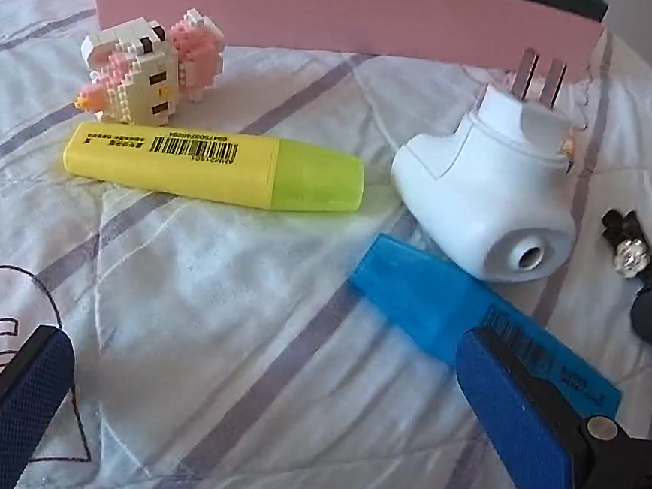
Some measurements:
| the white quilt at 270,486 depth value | 4 inches. |
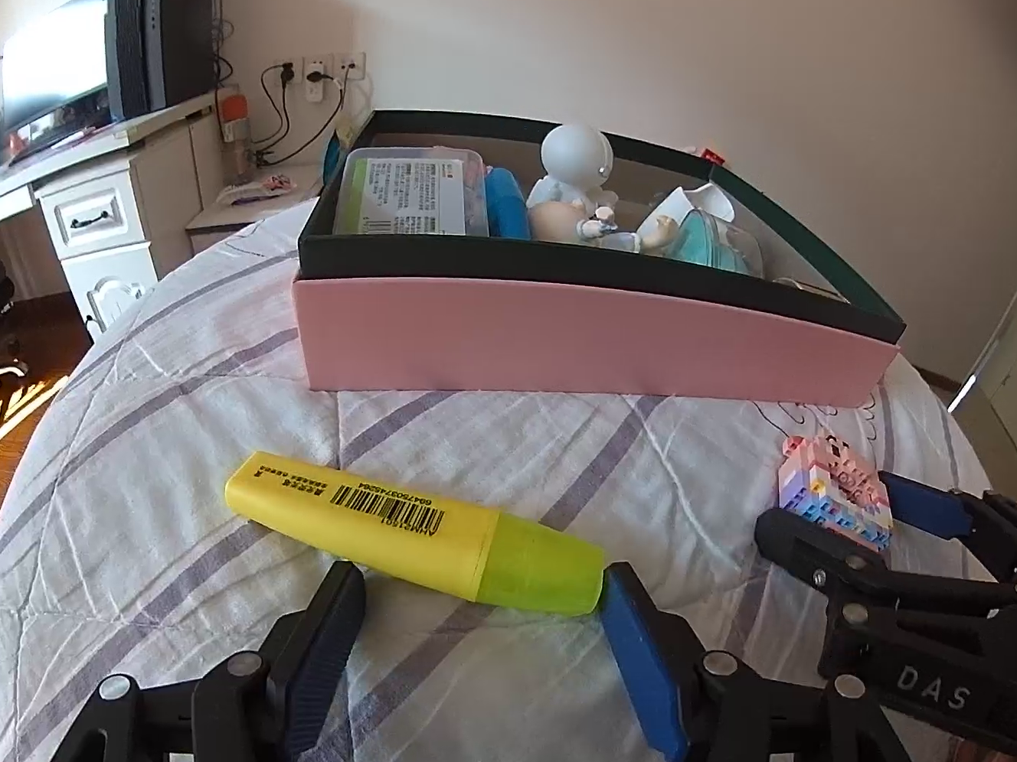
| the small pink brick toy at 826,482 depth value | 5 inches. |
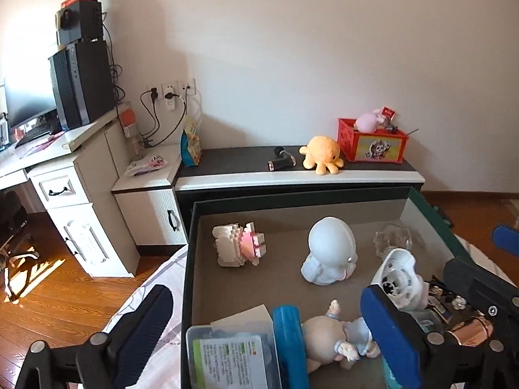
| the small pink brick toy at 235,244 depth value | 10 inches. |
